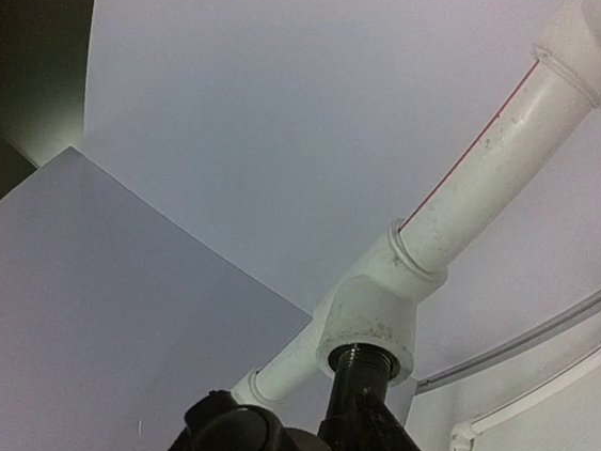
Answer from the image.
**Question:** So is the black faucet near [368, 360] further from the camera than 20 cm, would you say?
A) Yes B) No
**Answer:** B

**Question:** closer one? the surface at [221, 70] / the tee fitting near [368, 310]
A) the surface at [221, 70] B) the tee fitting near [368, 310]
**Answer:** B

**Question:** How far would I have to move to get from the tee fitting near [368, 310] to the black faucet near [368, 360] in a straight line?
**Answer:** 1.8 cm

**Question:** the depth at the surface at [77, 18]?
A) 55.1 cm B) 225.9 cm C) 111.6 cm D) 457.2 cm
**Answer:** A

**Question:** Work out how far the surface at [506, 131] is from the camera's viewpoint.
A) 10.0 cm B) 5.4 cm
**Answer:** A

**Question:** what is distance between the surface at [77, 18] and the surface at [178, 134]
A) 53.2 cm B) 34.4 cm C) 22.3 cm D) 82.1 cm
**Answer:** B

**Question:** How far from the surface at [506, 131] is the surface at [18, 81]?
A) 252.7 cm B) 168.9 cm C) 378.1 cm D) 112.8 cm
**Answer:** D

